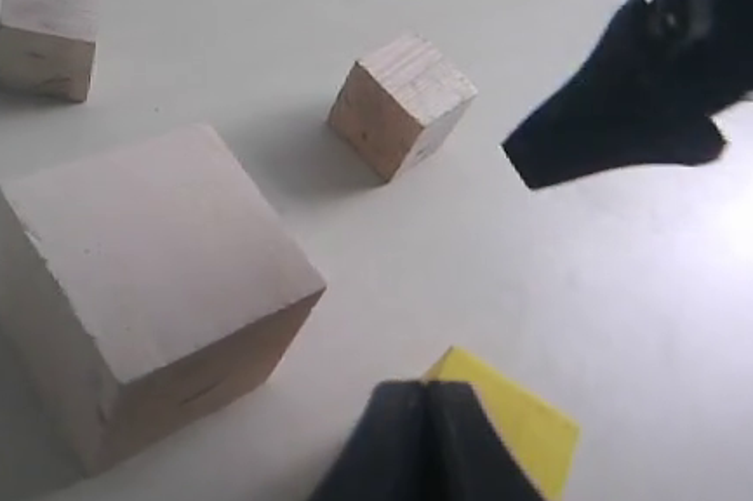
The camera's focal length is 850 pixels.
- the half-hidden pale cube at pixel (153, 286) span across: 106 millimetres
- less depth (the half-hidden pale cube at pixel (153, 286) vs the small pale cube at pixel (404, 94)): The half-hidden pale cube
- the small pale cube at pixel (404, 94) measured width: 67 millimetres
